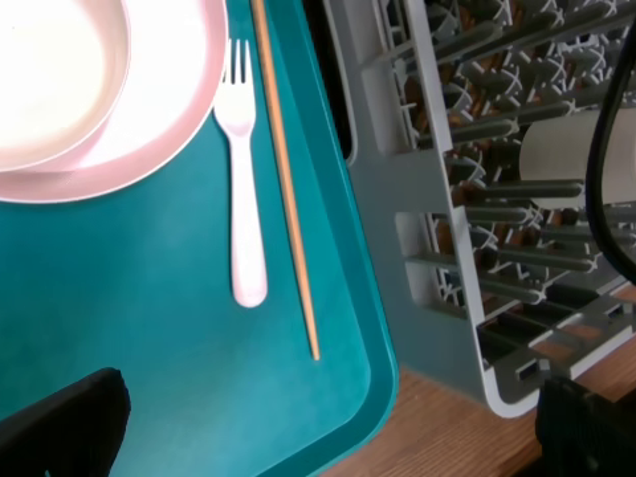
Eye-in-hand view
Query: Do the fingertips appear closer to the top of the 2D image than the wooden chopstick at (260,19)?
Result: no
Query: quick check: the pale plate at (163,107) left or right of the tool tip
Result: left
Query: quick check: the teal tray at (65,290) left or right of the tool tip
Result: left
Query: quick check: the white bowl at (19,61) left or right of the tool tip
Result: left
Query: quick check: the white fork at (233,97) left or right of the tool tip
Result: left
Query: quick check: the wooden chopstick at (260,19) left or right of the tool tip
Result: left
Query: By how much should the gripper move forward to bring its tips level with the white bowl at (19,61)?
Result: 15.8 centimeters
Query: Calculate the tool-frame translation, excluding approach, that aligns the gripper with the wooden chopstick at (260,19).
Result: left: 4.4 centimeters, up: 7.8 centimeters
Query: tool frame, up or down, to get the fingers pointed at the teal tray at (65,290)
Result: down
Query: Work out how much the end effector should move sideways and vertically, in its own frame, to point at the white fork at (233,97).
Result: left: 5.9 centimeters, up: 3.6 centimeters
